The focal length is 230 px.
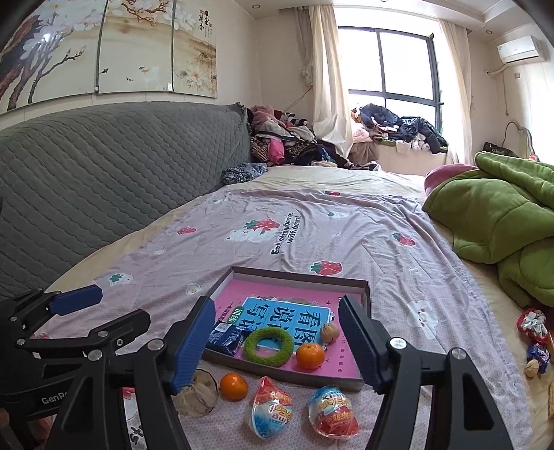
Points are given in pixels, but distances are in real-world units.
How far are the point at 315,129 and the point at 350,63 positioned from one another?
1595 mm

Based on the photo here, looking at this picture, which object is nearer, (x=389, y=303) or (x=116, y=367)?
(x=116, y=367)

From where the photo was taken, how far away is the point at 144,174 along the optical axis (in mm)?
871

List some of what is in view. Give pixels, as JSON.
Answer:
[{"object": "green blanket", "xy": [507, 218]}]

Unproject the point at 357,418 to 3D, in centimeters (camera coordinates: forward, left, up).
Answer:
(18.7, -10.1, -23.7)

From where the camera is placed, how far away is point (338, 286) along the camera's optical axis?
428 mm

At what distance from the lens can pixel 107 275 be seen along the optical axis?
481 mm

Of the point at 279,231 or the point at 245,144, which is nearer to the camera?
the point at 279,231

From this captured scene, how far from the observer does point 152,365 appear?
0.195 feet

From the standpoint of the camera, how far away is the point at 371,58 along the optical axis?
248.3 centimetres

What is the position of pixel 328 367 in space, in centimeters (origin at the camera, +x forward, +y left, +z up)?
(26.8, -7.3, -20.2)

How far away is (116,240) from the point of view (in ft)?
2.325

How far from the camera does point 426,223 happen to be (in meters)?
0.609

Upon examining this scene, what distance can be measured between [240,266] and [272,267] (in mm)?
79

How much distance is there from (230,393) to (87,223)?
2.510 feet

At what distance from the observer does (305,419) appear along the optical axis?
0.197 m

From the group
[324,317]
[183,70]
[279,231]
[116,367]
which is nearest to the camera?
[116,367]

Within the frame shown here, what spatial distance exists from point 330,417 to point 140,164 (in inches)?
42.00
